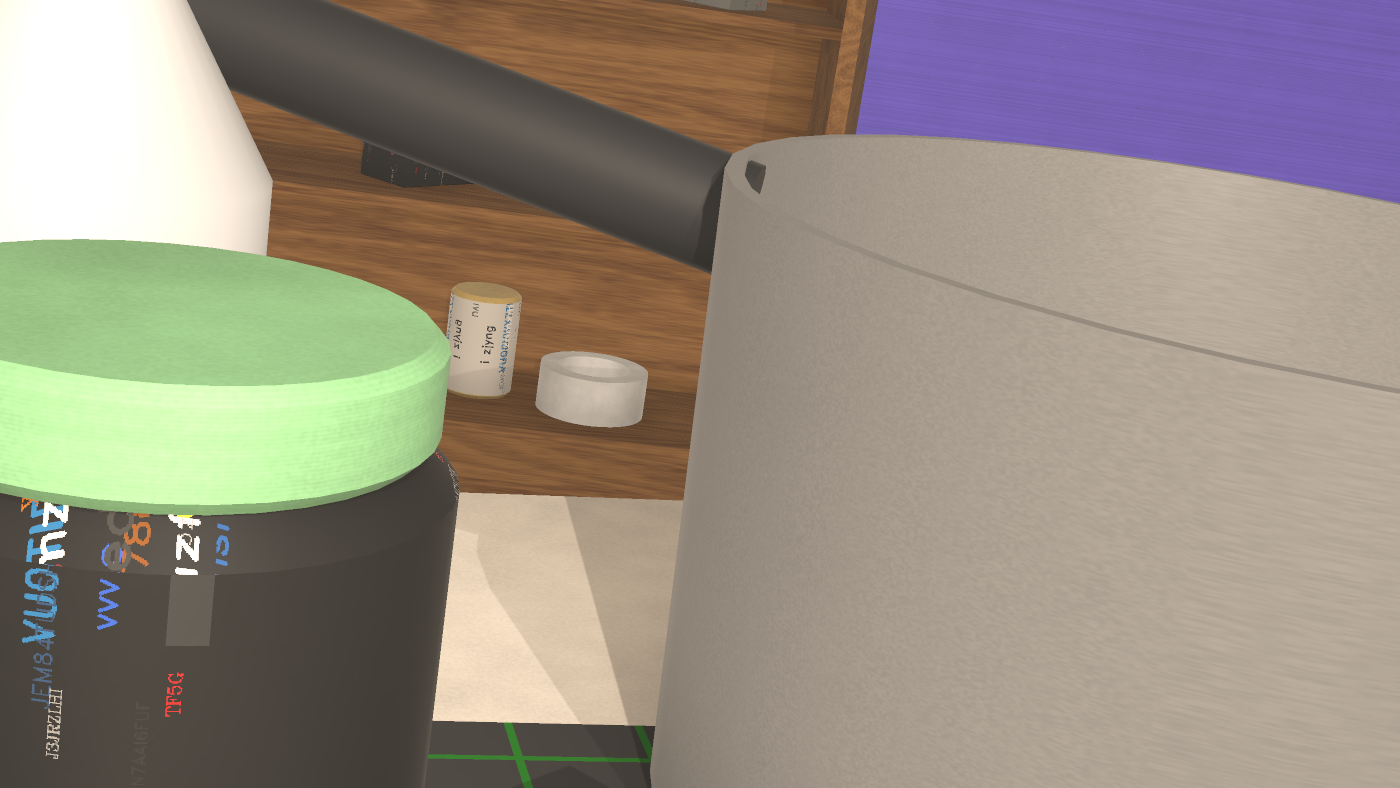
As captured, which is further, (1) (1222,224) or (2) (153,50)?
(1) (1222,224)

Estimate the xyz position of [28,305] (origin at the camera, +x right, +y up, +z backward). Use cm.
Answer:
(-7.9, 1.0, -22.9)

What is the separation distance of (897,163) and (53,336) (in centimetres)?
22.5

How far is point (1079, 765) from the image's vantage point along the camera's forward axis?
26.6 centimetres

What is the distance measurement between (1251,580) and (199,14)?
0.695ft

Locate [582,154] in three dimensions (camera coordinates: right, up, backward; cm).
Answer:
(-2.1, 4.3, -34.4)

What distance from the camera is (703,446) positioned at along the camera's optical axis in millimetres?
327

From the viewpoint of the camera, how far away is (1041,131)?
2.63 metres

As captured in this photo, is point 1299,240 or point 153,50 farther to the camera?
point 1299,240

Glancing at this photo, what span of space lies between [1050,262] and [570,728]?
0.15 m

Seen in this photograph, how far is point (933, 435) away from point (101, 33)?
13.1cm

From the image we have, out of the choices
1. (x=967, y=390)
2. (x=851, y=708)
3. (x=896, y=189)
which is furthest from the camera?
(x=896, y=189)

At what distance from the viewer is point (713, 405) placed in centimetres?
32.3

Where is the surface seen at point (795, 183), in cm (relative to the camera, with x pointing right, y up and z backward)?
(1.9, 4.1, -38.1)

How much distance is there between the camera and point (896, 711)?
0.922 feet

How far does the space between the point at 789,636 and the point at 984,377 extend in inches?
2.28

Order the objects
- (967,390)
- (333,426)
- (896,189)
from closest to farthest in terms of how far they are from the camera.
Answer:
(333,426) < (967,390) < (896,189)

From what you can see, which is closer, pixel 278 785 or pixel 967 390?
pixel 278 785

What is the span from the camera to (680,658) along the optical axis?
0.34 meters

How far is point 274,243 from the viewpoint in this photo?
6.879 ft

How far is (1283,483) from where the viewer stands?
9.73 inches

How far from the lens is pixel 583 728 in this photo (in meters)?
0.38

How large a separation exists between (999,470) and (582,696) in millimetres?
153
